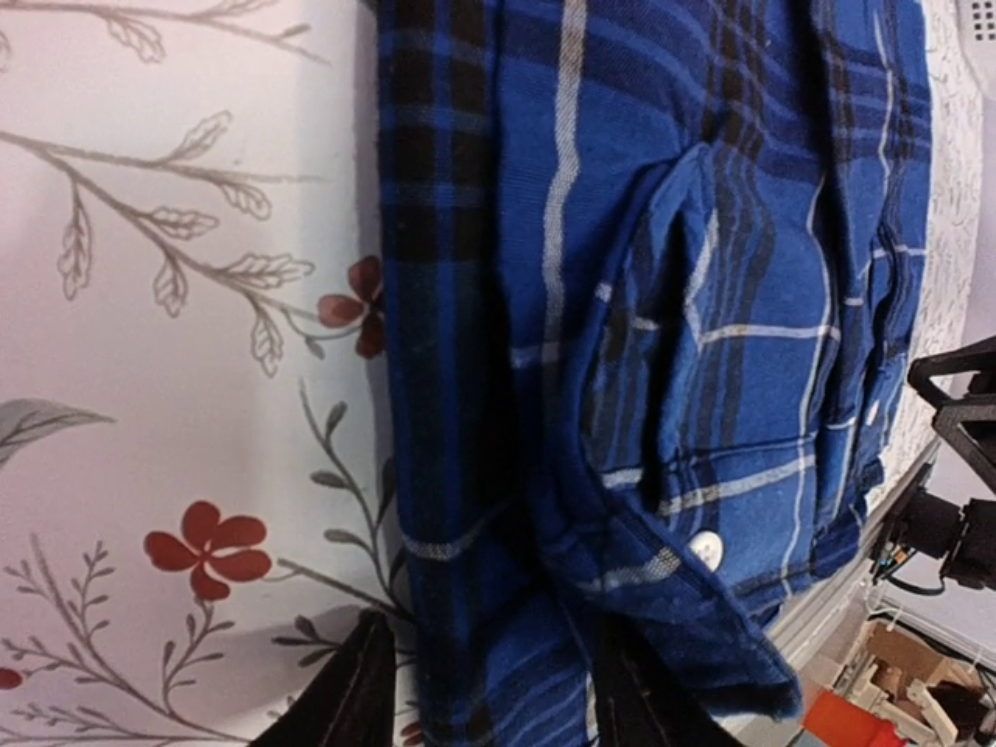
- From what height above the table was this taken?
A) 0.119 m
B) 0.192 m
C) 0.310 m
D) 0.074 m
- D
